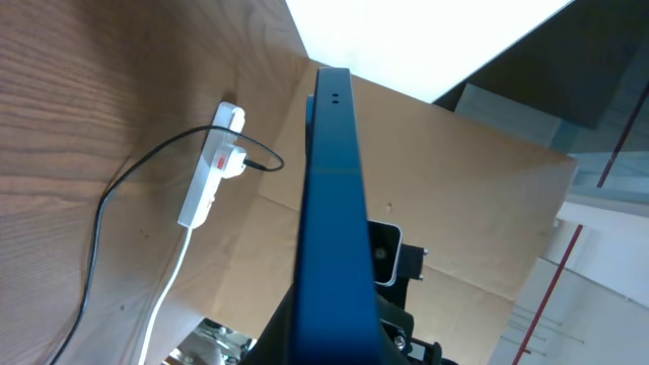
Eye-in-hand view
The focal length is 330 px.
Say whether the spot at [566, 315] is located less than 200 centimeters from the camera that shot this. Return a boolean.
false
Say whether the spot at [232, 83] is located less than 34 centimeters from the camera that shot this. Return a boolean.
false
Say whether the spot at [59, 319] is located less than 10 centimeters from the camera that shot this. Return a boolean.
false
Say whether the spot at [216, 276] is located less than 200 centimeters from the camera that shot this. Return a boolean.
true
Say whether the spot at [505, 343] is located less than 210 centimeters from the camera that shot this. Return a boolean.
false
